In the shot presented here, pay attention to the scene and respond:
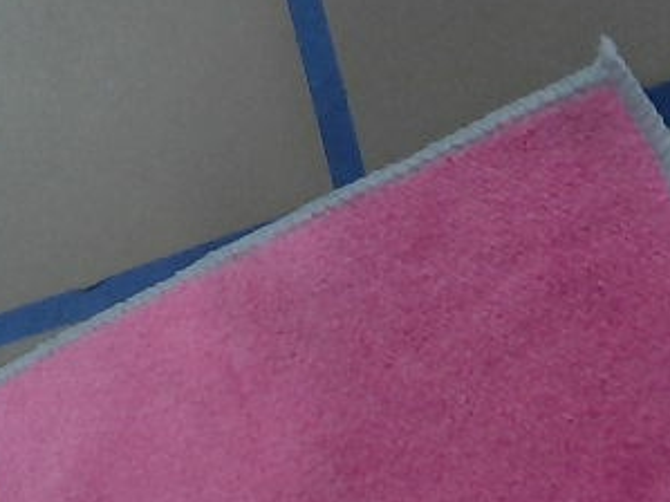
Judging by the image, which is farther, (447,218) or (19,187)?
(19,187)

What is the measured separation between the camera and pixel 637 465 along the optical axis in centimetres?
22.6

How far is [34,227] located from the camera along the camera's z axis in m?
0.326

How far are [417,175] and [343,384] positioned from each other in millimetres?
56

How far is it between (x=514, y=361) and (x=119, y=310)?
0.399 feet

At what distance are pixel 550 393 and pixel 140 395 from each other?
0.122 metres

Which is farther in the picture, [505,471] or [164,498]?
[164,498]

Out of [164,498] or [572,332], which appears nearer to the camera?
[572,332]

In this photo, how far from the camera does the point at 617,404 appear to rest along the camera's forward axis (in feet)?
0.751

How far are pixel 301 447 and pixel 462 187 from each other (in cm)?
8.1

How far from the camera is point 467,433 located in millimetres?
247

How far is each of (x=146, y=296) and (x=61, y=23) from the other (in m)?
0.091

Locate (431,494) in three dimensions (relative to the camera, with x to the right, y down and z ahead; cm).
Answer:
(2.3, 5.9, 25.1)

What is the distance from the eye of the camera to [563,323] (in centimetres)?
23.5

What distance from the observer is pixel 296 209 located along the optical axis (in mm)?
275

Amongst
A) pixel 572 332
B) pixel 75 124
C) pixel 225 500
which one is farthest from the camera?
pixel 75 124

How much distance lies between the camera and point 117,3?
1.010 ft

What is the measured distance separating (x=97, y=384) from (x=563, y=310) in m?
0.144

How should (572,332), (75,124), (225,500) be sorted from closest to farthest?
(572,332) < (225,500) < (75,124)

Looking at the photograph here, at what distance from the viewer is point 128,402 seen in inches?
11.85

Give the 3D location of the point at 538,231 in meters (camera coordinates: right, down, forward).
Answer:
(0.047, -0.004, 0.237)

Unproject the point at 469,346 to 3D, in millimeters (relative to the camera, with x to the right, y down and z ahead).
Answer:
(32, 23, 247)

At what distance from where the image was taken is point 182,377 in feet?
0.954
